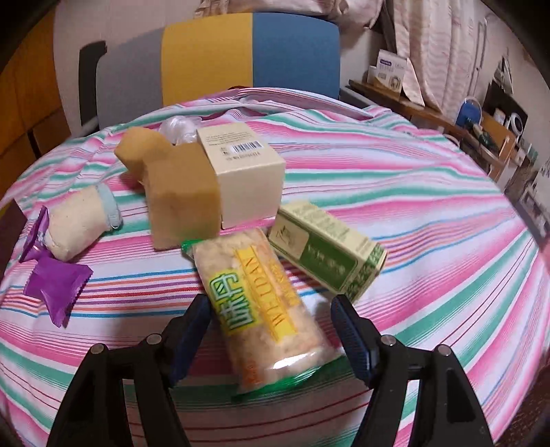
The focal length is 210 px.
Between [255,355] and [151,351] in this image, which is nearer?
[151,351]

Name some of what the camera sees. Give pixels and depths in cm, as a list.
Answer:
- snack pack (261, 306): 10.2 cm
- green box (326, 254): 11.7 cm
- cloth (429, 220): 18.0 cm

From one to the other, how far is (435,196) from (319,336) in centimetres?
24.7

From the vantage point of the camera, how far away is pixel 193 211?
122 millimetres

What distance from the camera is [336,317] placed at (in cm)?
9.9

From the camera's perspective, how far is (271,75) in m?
0.648

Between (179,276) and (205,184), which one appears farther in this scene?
(179,276)

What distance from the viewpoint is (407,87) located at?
69.6 cm

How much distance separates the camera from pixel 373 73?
0.793 metres

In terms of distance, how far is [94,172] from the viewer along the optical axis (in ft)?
0.753

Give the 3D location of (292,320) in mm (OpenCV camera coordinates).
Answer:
(11, 40, 99)

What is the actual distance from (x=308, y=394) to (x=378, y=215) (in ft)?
0.529

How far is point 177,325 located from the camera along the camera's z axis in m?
0.080

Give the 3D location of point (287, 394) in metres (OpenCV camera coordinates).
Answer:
(0.009, 0.081, 0.088)

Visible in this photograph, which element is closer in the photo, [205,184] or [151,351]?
[151,351]

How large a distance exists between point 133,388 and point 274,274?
0.111m

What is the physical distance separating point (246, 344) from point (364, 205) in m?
0.162

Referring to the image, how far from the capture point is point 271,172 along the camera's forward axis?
141mm
